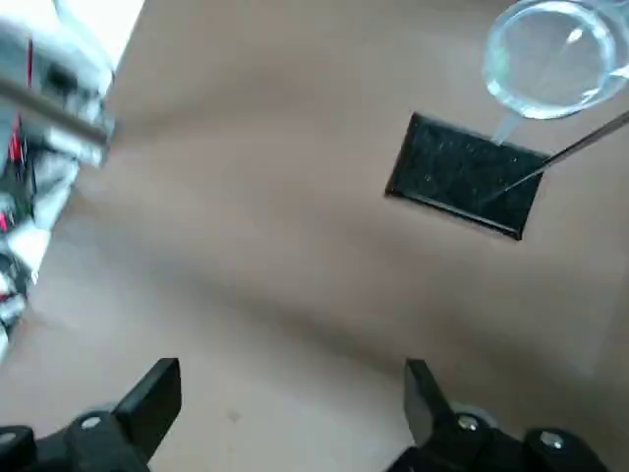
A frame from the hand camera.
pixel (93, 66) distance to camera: 63.1 cm
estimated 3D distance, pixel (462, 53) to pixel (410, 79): 8.8 cm
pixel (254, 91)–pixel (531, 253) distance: 49.1 cm
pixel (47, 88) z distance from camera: 61.6 cm
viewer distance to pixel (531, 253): 55.6 cm
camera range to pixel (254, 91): 60.9 cm
